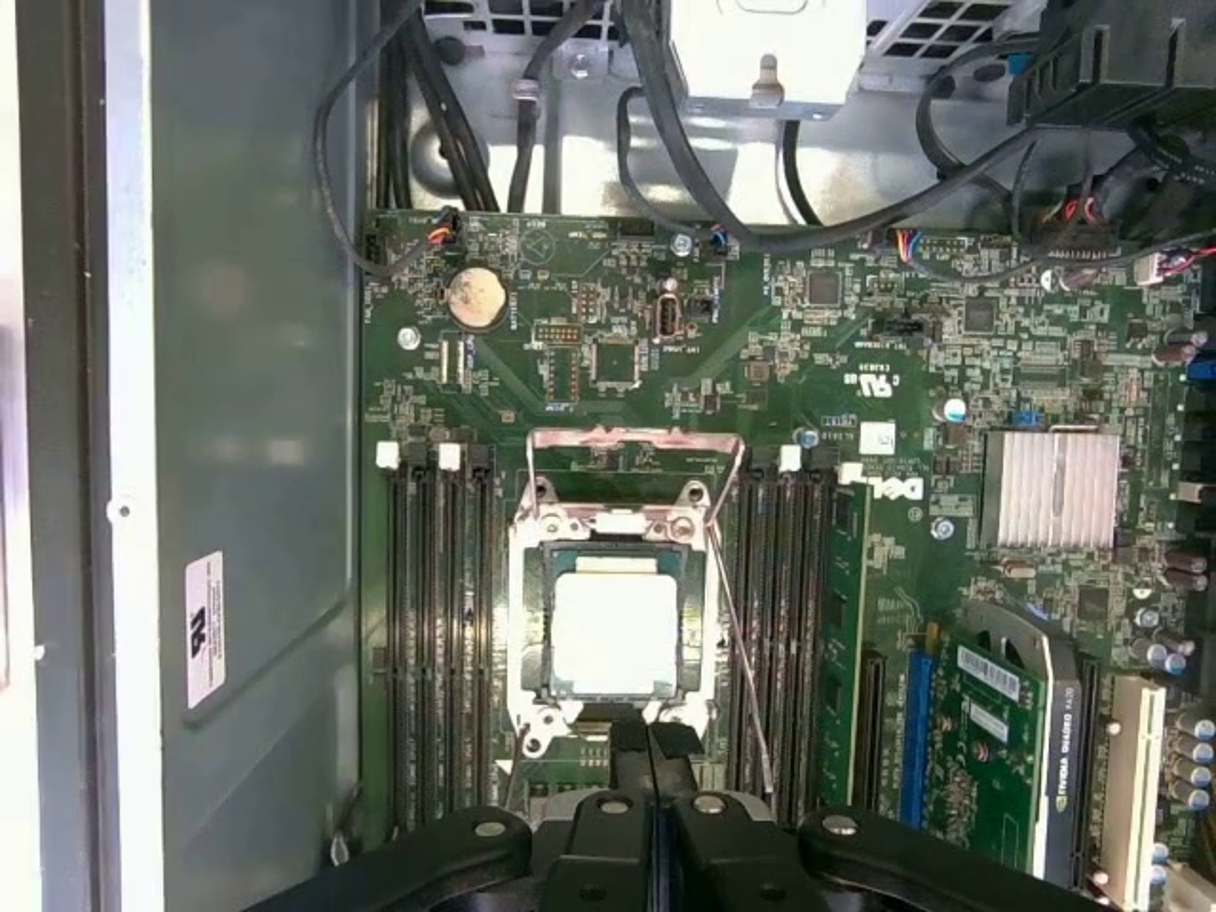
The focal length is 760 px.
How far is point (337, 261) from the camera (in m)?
0.244
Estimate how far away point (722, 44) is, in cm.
18.2
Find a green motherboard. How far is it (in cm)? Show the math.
Pixel: (867, 380)
Endpoints: (362, 525), (1161, 557)
Apparent span = √((1161 − 362)² + (557 − 525)²) = 800 px
Physical span ≈ 30.1 cm
Depth = focal length × physical span ÷ apparent span = 760 × 30.1 ÷ 800 = 28.6 cm
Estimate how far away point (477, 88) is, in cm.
27.6
